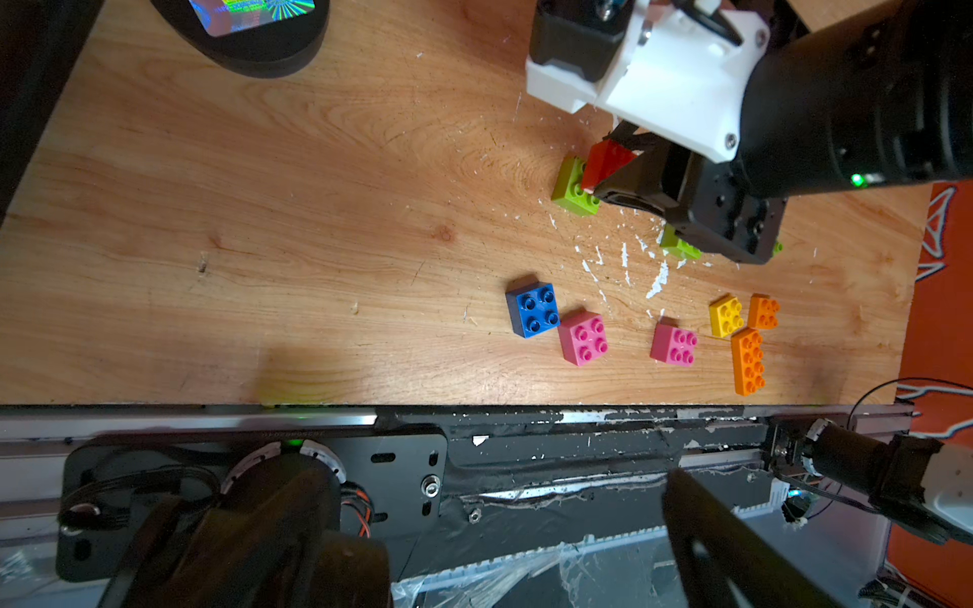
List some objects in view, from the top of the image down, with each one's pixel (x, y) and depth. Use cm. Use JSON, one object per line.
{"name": "black plastic object", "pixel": [716, 23], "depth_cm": 12.1}
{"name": "black plastic object", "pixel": [569, 35], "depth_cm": 11.9}
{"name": "black plastic object", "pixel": [279, 48], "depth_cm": 17.5}
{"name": "black plastic object", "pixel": [709, 207], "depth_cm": 15.0}
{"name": "blue toy brick", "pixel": [533, 309], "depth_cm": 25.1}
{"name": "pink toy brick", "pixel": [582, 337], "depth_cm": 26.8}
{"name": "pink toy brick", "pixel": [673, 345], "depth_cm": 30.9}

